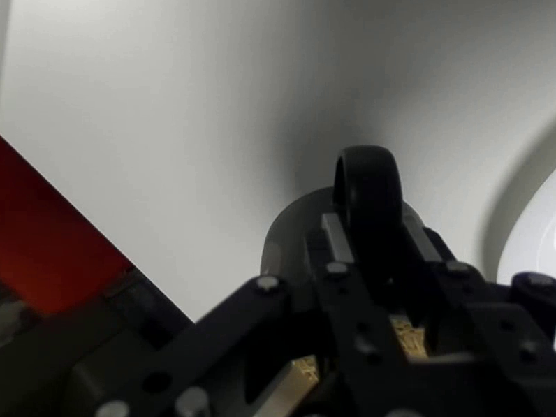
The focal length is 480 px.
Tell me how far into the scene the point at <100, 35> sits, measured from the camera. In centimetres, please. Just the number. 46.3
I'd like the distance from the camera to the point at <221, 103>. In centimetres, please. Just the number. 41.7
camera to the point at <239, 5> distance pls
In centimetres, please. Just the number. 37.6
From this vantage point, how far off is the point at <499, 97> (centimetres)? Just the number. 30.6
